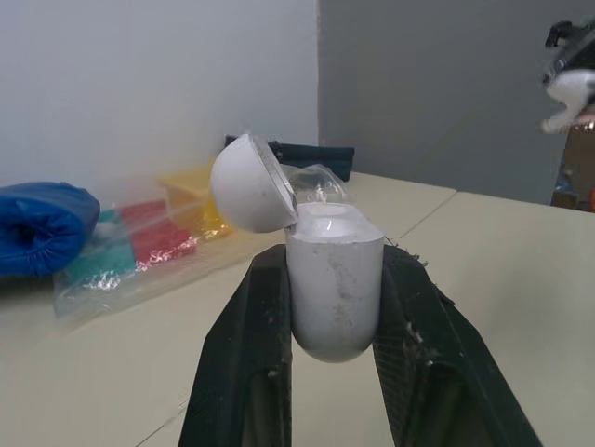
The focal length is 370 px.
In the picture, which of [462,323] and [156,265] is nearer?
[462,323]

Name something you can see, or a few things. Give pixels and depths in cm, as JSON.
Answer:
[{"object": "lid", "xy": [251, 182], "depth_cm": 7.1}, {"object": "earbud case", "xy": [334, 278], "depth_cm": 7.0}]

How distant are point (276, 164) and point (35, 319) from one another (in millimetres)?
388

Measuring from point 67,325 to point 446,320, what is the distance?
385mm

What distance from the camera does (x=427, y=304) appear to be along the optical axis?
0.066 metres

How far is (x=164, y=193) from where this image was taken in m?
0.591

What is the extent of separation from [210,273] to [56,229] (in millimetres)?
163

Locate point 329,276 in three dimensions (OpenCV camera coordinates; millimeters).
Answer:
(6, 10, 70)

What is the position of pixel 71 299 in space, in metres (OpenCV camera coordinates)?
(-0.217, 0.070, 0.347)

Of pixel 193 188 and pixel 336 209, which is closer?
pixel 336 209

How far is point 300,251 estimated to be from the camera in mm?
72

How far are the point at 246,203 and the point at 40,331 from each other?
370 millimetres

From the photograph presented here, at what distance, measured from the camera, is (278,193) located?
0.235ft

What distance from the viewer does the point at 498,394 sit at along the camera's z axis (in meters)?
0.057

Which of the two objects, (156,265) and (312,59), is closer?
(156,265)

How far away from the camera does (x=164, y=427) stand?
24.2 cm

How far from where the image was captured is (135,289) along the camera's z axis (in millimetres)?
379

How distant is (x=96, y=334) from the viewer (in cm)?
33.5
